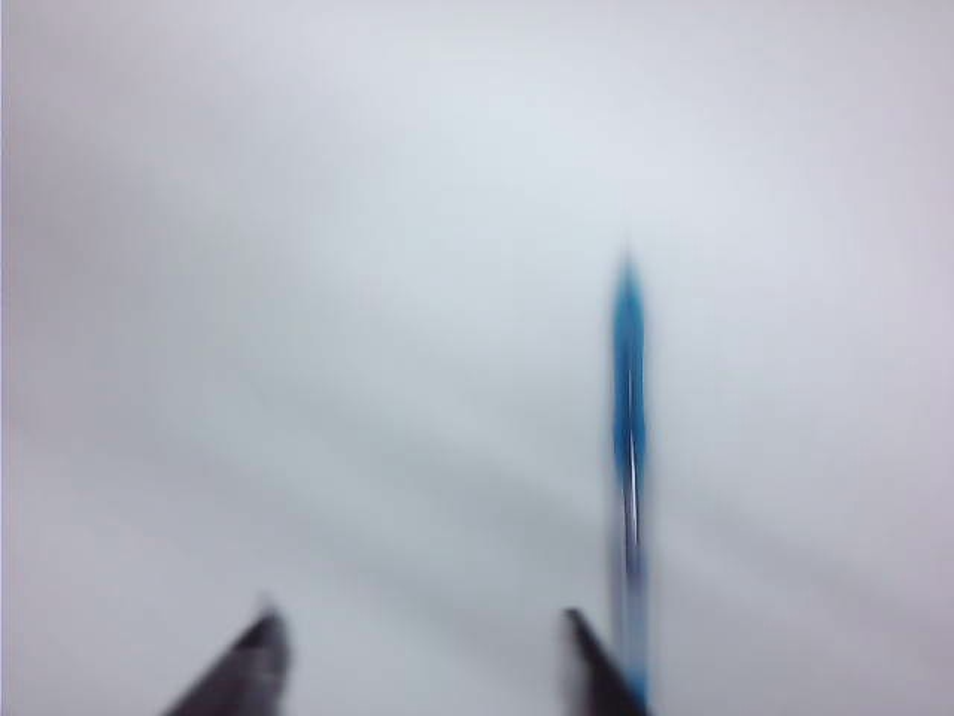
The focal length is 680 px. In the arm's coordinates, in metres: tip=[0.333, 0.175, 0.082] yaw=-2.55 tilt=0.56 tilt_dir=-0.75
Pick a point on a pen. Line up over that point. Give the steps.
Pen: pixel (629, 479)
Going straight down, the gripper lands at: (519, 466)
Offset right in the picture ≈ 0.037 m
Offset up in the picture ≈ -0.003 m
Picture right, in the arm's axes = (cos(yaw), sin(yaw)) = (cos(-2.55), sin(-2.55)) = (-0.830, -0.558)
Picture up, in the arm's axes = (-sin(yaw), cos(yaw)) = (0.558, -0.830)
Move = offset right · picture right + offset up · picture up = 0.037 · (-0.830, -0.558) + (-0.003) · (0.558, -0.830) = (-0.032, -0.018) m
New position = tip + move = (0.333, 0.175) + (-0.032, -0.018) = (0.301, 0.157) m
Distance to move = √((-0.032)² + (-0.018)²) = 0.037 m
Lined up already (within 0.02 m)? 0.037 ≥ 0.02, so no
